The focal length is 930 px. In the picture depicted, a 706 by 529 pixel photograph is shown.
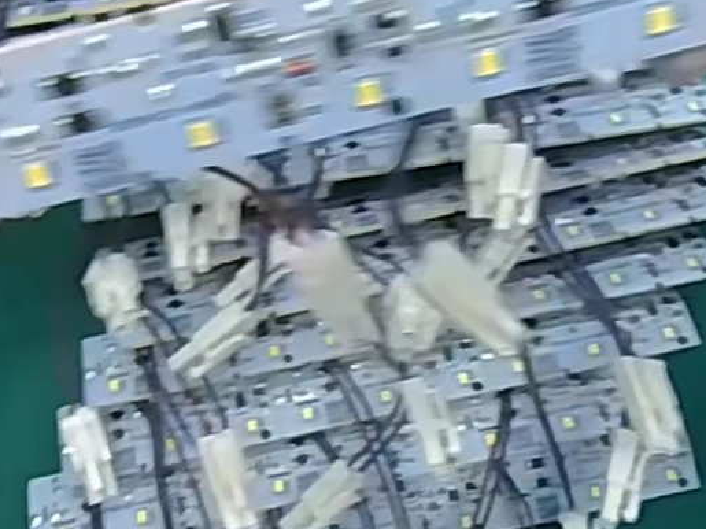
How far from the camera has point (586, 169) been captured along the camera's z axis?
0.283 metres

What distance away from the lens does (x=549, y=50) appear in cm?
12.8

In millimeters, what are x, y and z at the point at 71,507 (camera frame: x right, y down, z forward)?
(-84, 72, 276)

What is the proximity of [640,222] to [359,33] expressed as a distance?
7.26 inches

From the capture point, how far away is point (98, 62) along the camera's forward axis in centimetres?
12.0

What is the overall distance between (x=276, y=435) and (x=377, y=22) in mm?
178

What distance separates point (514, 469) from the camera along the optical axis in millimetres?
291

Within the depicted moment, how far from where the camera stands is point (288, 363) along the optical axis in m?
0.274

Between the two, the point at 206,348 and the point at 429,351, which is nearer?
the point at 206,348

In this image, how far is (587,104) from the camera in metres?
0.288

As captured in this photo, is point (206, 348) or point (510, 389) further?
point (510, 389)

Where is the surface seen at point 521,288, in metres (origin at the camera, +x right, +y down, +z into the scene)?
(0.050, 0.007, 0.287)

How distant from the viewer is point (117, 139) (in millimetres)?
126

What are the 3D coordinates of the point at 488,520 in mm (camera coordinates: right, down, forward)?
(40, 76, 289)

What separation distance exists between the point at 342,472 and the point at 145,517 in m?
0.060

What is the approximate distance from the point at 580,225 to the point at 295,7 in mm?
184

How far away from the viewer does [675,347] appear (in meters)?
0.290

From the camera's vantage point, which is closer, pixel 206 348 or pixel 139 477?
pixel 206 348

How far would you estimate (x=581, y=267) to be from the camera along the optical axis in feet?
0.950

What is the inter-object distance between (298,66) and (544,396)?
0.190m

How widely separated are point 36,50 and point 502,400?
0.669 ft
